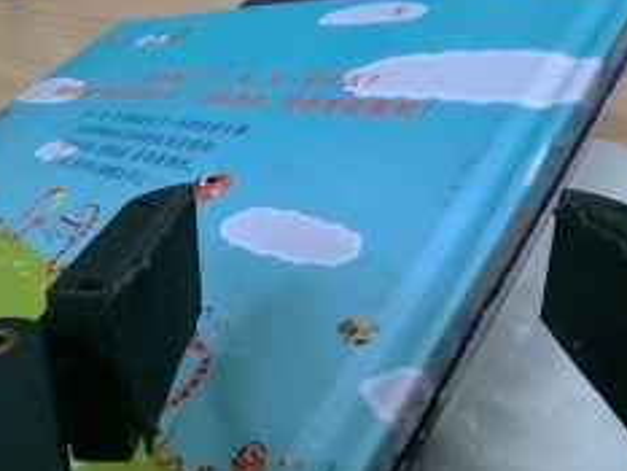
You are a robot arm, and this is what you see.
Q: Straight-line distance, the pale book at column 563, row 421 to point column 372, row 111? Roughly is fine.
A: A string stretched from the pale book at column 563, row 421 to point column 372, row 111 would measure 3 in.
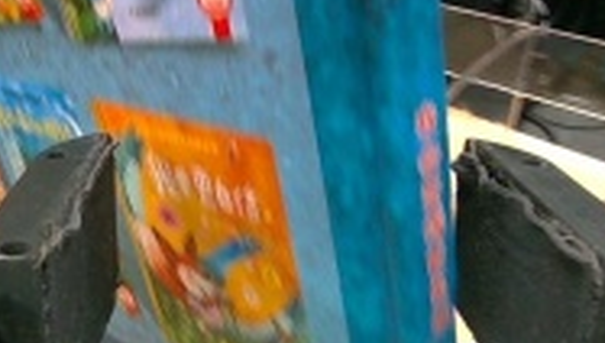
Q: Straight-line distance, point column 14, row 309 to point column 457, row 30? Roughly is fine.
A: A string stretched from point column 14, row 309 to point column 457, row 30 would measure 15 in.
